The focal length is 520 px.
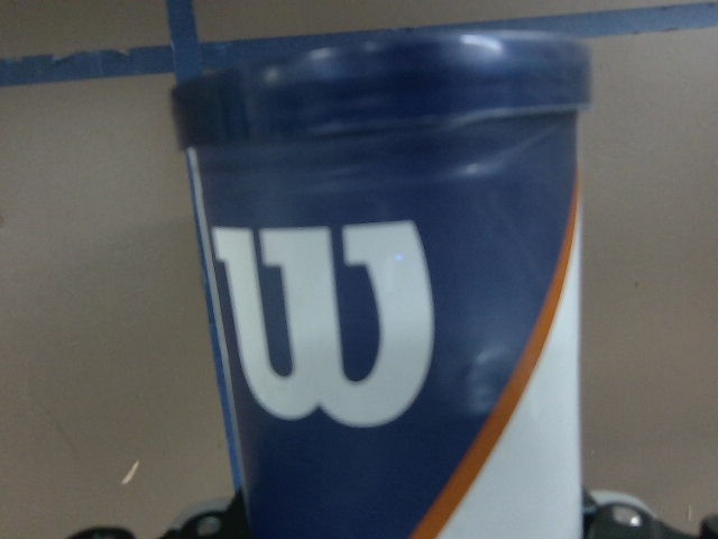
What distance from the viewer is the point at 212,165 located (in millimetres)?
93

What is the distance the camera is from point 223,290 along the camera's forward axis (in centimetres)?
9.7

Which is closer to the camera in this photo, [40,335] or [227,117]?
[227,117]

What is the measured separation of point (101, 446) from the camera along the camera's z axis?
7.62 inches

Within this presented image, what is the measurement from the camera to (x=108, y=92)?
0.19 meters

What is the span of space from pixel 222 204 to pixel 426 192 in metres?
0.04

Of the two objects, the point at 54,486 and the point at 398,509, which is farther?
the point at 54,486

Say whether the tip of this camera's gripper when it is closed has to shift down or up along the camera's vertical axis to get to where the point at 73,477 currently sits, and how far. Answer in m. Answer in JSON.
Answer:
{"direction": "down", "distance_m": 0.019}

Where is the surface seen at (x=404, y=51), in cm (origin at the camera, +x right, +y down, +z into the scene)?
(0.7, -3.4, 8.1)

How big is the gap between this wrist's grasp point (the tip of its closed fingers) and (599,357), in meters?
0.10

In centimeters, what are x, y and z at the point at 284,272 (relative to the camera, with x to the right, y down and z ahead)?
(-1.3, 0.0, 8.7)

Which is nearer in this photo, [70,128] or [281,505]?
[281,505]

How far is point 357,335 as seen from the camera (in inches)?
3.34

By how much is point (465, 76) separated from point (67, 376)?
7.01 inches

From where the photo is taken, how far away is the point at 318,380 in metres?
0.09

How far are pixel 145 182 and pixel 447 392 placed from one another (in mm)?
149

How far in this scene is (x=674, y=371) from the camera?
21.5 cm

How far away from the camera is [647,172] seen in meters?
0.21

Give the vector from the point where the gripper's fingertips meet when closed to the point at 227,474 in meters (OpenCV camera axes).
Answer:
(-0.063, 0.020, 0.038)

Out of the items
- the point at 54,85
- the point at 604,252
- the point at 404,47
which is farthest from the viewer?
the point at 604,252

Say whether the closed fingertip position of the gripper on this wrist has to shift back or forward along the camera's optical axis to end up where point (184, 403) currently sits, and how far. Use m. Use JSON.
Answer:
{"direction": "forward", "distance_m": 0.035}

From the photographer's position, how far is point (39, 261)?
7.43 inches

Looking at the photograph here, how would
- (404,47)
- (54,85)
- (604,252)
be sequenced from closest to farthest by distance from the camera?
(404,47) → (54,85) → (604,252)

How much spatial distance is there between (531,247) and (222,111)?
65mm

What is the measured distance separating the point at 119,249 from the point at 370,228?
0.14 meters

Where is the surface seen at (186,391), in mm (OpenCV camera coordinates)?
(-65, 45, 196)
